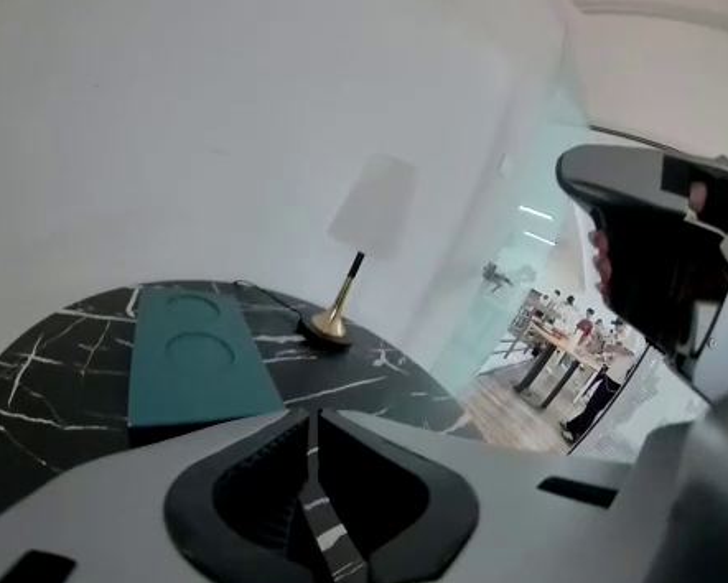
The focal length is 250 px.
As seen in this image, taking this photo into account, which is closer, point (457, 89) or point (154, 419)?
point (154, 419)

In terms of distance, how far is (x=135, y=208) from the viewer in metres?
0.351

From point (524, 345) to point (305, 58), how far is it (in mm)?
3714

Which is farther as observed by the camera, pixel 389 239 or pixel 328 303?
pixel 328 303

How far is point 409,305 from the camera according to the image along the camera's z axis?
1.010 metres

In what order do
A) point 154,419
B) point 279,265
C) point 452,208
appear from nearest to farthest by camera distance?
point 154,419 < point 279,265 < point 452,208

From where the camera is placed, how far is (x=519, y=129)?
35.72 inches

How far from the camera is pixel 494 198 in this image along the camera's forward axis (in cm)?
101.0

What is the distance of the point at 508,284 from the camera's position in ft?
3.581

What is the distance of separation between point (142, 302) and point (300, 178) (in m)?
0.429

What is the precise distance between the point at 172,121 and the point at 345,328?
0.563 m

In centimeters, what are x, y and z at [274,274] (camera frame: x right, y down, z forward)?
(-23.0, -4.5, 60.9)

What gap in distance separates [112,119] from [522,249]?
1556 mm

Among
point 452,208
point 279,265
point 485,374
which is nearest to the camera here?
point 279,265

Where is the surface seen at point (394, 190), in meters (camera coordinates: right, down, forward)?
(0.057, -0.174, 0.417)

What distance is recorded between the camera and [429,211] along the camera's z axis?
2.715 feet

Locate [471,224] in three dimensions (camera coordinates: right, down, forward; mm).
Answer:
(447, -267, 996)

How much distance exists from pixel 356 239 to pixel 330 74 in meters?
0.397

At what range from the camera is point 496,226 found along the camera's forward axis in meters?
1.108

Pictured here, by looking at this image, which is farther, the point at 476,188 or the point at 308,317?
the point at 476,188

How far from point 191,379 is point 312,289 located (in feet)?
1.668

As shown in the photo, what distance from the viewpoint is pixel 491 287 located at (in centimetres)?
108.4

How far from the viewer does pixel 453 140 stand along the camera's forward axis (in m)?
0.743
